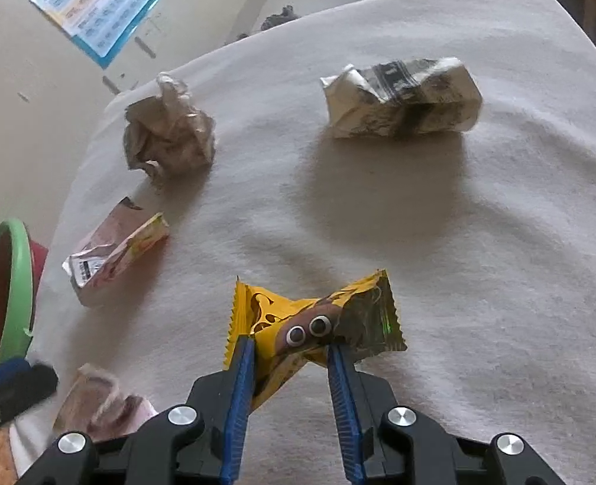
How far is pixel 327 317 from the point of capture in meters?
0.12

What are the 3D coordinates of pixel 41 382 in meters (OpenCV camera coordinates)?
(-0.120, 0.064, 0.130)

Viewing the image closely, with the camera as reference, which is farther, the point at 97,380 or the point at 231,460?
the point at 97,380

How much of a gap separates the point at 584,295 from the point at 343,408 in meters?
0.13

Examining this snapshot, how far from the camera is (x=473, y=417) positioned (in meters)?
0.13

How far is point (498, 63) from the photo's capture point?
0.659 feet

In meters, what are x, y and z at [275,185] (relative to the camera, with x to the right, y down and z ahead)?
(-0.014, -0.037, 0.231)

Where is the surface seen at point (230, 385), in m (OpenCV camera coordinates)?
(-0.018, 0.037, 0.089)

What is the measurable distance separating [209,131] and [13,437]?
0.34 metres

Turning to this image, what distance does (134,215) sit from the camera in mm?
242

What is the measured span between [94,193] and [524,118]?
0.38m

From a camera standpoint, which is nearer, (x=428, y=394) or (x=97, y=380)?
(x=428, y=394)

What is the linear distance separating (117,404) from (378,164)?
21.2 centimetres

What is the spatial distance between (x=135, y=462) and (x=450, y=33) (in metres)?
0.31

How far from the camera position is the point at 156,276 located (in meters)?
0.24

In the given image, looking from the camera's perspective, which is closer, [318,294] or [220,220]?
[318,294]

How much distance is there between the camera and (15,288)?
0.29 m

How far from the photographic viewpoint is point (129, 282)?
0.830 ft

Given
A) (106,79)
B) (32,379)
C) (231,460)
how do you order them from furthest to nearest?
(106,79), (32,379), (231,460)

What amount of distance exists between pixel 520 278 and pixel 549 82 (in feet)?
0.46

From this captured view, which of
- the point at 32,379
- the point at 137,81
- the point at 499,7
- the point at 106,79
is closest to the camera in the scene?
the point at 32,379

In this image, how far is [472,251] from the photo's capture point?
0.531 feet

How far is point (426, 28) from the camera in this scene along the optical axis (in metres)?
0.24
